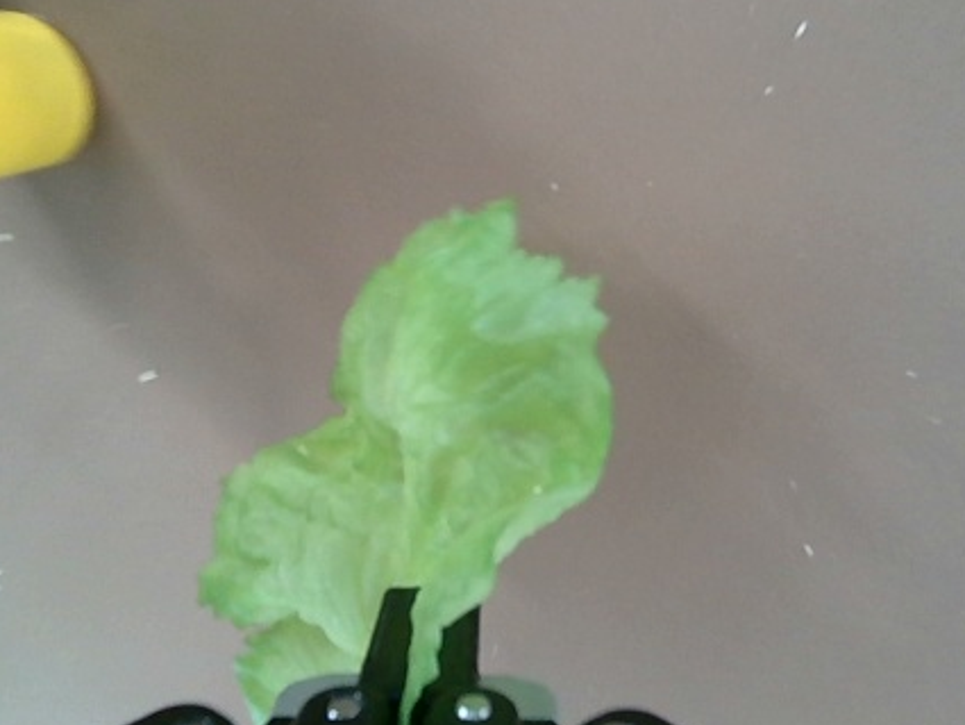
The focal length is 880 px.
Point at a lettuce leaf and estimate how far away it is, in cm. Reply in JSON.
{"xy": [441, 435], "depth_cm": 18.1}
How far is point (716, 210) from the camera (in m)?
0.230
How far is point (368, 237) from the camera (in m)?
0.263
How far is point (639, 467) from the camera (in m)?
0.265
